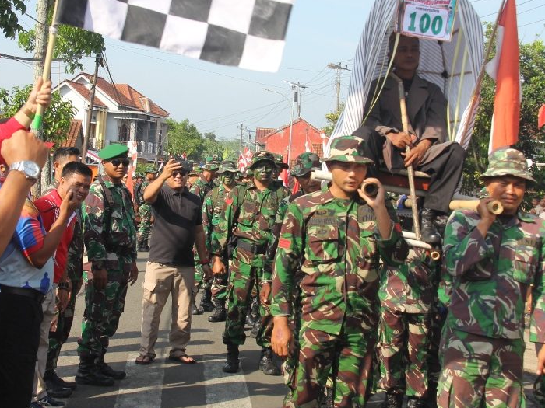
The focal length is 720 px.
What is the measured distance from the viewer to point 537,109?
22.0 metres

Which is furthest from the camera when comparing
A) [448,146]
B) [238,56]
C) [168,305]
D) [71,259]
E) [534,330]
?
[168,305]

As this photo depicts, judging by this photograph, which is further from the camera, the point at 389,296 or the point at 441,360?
the point at 389,296

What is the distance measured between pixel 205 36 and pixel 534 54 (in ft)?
67.8

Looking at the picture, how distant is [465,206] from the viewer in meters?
5.27

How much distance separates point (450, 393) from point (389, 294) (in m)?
1.89

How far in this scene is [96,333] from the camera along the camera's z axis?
7.18 meters

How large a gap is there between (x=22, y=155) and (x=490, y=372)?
11.8 ft

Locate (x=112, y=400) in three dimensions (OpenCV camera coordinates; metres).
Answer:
(-1.48, 1.82, 6.62)

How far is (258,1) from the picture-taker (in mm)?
4052

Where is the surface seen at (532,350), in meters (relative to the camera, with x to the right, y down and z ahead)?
(3.55, 2.01, 10.20)

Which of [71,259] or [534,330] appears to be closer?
[534,330]

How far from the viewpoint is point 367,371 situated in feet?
16.5

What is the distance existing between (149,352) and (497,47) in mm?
4813

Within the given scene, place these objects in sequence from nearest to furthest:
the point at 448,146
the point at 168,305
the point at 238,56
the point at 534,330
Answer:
the point at 238,56, the point at 534,330, the point at 448,146, the point at 168,305

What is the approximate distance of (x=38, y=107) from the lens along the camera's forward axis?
312 cm

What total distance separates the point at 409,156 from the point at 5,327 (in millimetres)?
3313

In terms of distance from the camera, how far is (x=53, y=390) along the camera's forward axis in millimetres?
6660

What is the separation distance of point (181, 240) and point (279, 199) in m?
1.94

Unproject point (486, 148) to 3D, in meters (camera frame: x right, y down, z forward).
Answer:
(5.97, -1.57, 20.69)

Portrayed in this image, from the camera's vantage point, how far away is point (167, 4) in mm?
3984

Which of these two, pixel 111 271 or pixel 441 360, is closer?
pixel 441 360

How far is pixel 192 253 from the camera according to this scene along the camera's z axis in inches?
332
